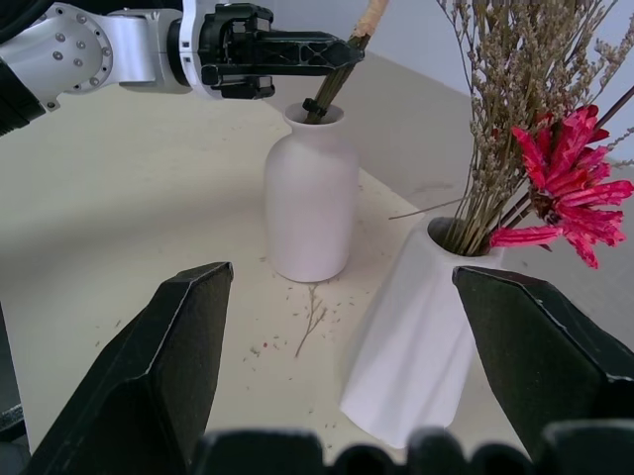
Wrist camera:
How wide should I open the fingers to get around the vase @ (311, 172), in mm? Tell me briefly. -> The vase @ (311, 172) measures 72 mm across.
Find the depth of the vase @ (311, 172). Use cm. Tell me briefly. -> The camera sees the vase @ (311, 172) at a depth of 28.3 cm.
